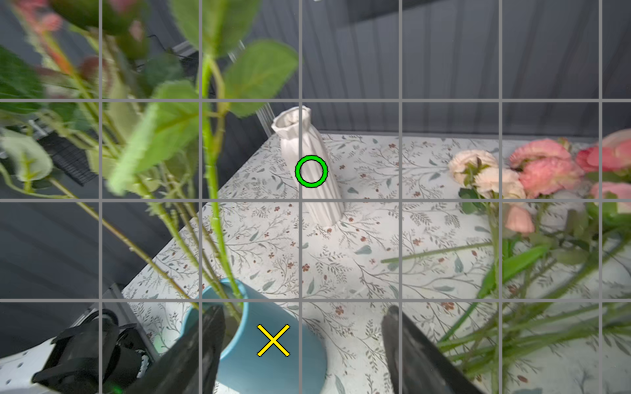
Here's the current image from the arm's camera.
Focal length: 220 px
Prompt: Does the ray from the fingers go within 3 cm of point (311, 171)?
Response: no

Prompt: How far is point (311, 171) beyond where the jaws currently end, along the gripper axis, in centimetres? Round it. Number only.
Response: 32

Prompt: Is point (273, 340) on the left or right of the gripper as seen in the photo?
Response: left

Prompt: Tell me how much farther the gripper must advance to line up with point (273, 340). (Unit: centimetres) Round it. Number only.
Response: 7

